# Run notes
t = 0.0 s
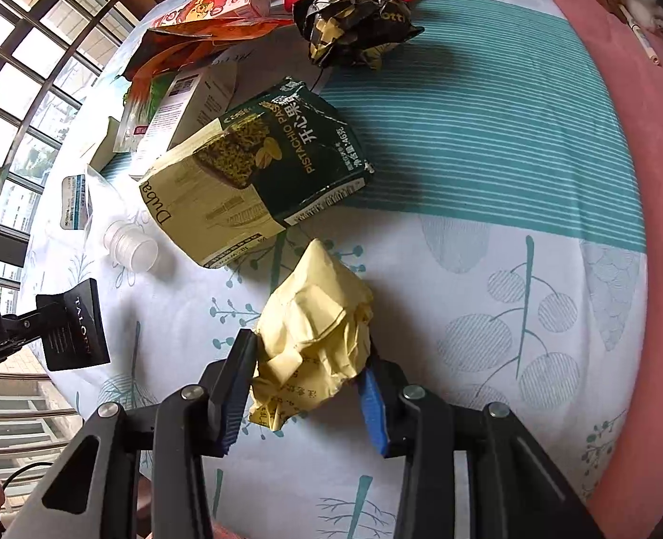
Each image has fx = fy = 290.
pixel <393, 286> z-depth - 13.0 centimeters.
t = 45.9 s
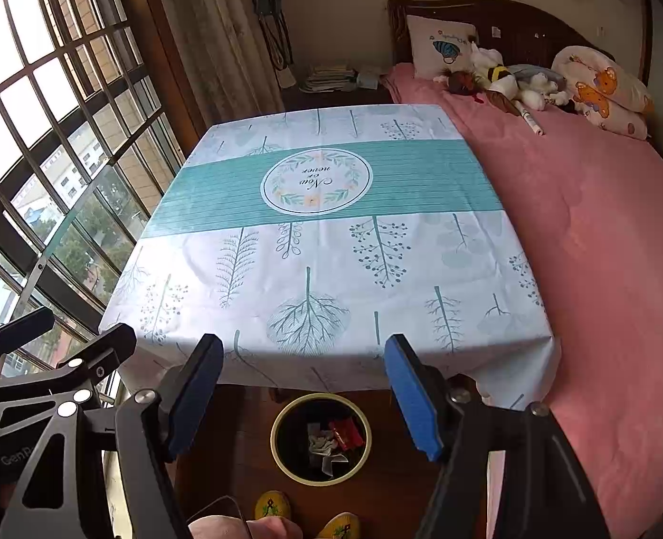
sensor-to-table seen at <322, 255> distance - 40.5 centimeters.
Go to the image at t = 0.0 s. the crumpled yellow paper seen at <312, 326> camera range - 9.4 centimeters.
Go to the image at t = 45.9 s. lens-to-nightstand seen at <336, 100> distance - 124.5 centimeters.
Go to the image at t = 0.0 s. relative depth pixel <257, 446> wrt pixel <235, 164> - 2.2 centimeters.
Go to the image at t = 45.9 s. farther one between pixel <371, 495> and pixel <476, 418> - Pixel <371, 495>.
